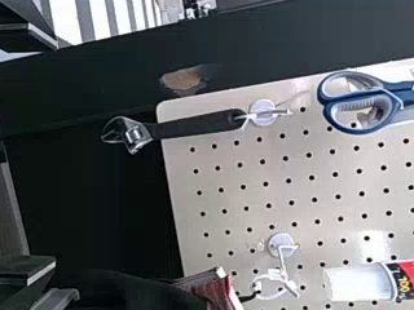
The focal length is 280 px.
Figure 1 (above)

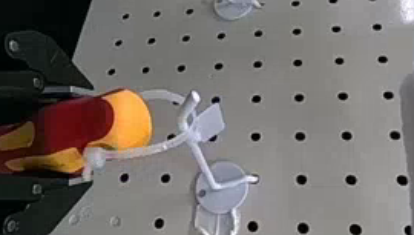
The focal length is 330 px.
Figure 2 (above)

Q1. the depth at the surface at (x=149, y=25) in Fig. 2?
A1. It's about 28.9 centimetres away.

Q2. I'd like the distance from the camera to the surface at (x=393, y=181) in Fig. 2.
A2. It's about 18.8 centimetres away.

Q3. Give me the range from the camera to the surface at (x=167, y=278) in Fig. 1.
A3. 43.6 centimetres, roughly.

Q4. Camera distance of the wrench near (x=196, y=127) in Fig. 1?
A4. 28.3 centimetres from the camera.

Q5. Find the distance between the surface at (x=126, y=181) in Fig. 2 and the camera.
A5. I'd estimate 22.8 centimetres.

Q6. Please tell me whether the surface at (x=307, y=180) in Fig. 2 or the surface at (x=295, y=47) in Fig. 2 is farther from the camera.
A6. The surface at (x=295, y=47) in Fig. 2 is further.

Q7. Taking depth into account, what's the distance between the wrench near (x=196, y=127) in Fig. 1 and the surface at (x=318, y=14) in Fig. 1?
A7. Just about 24.9 centimetres.

